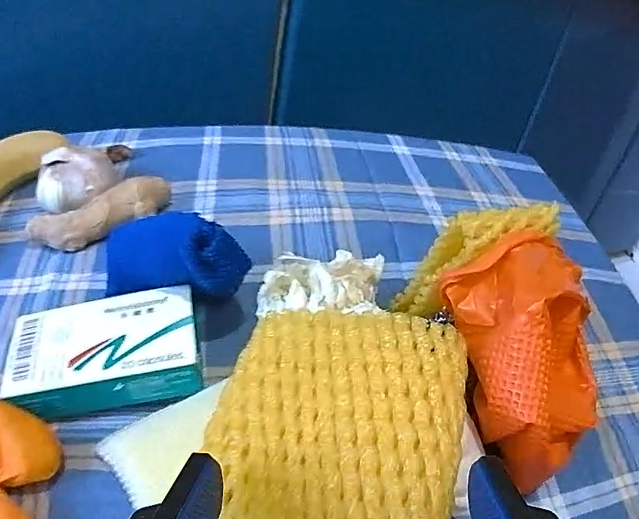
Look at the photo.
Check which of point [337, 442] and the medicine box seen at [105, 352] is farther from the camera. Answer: the medicine box seen at [105, 352]
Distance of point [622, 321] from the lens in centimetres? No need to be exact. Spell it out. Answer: twenty-seven centimetres
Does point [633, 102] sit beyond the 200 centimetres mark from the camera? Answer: no
